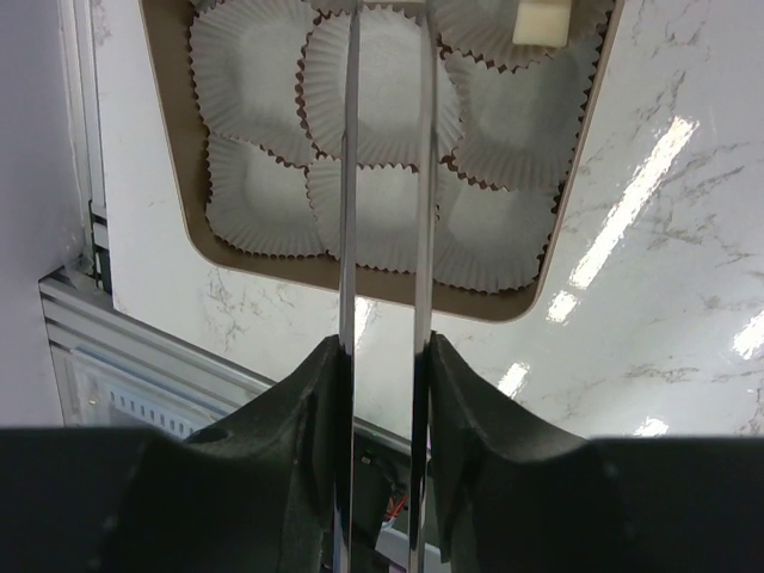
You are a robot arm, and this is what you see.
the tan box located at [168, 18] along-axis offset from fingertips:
15cm.
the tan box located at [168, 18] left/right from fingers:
Left 10cm.
